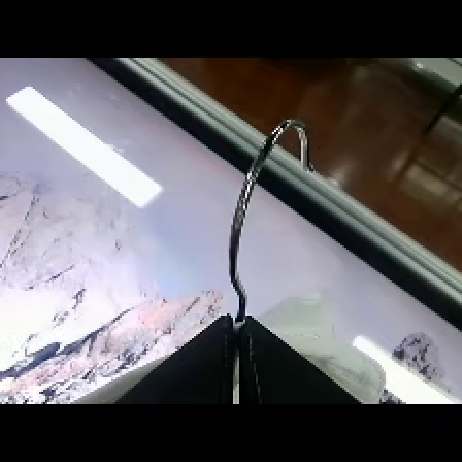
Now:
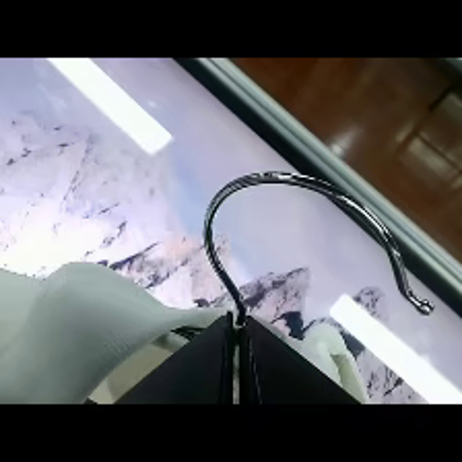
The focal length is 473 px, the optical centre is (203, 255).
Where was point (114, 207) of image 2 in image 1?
[68, 271]
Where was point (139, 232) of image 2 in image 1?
[102, 301]
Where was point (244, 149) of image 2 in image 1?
[232, 185]
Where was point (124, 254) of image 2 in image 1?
[83, 332]
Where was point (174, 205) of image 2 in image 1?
[148, 260]
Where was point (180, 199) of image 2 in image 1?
[156, 252]
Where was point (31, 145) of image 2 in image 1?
out of view
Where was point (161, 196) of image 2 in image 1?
[131, 251]
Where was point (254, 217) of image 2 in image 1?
[252, 266]
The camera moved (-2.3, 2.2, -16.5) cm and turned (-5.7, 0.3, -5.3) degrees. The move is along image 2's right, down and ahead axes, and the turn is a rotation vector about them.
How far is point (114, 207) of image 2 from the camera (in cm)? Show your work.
Match in image 1: (68, 271)
Lens distortion: small
Corrected for the turn = (68, 271) rotated by (5.7, -0.3, 5.3) degrees = (66, 211)
Disparity in x = 66 - 114 = -48 px
Pixels from centre = 66 - 203 = -137 px
Depth = (focal length · move right - pixels from centre · move ahead) / disparity = (473 · (-2.3) - (-137) · (-16.5)) / (-48) = (-1087.9 - 2260.5) / (-48) = -3348.4 / (-48) = 69.8 cm
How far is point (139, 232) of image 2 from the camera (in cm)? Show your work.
Match in image 1: (102, 301)
Lens distortion: small
Corrected for the turn = (102, 301) rotated by (5.7, -0.3, 5.3) degrees = (98, 244)
Disparity in x = 98 - 139 = -41 px
Pixels from centre = 98 - 203 = -105 px
Depth = (focal length · move right - pixels from centre · move ahead) / disparity = (473 · (-2.3) - (-105) · (-16.5)) / (-41) = (-1087.9 - 1732.5) / (-41) = -2820.4 / (-41) = 68.8 cm
